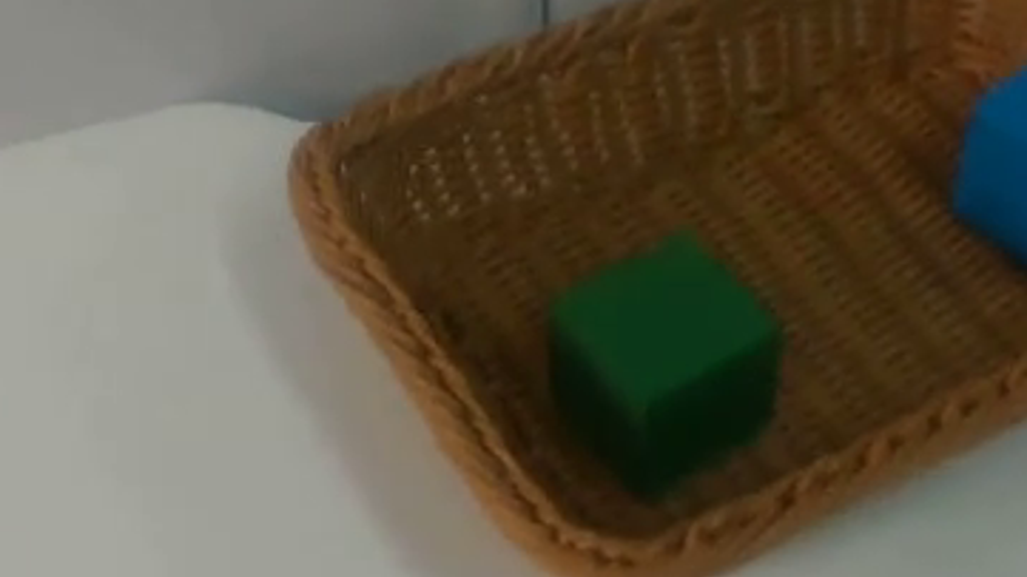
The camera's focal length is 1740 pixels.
(1) Which one's further back, the basket or the green cube?
Solution: the basket
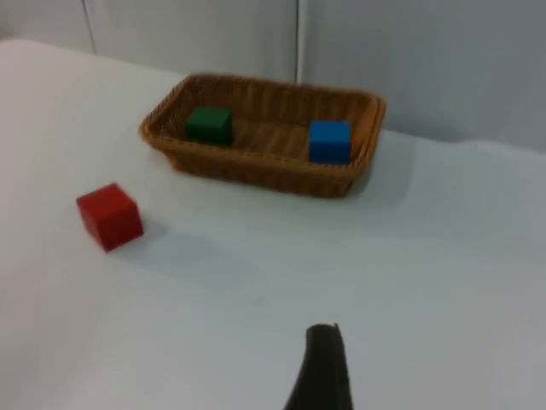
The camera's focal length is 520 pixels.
(2) Which one's further back, the basket or the blue cube at 330,137?
Solution: the basket
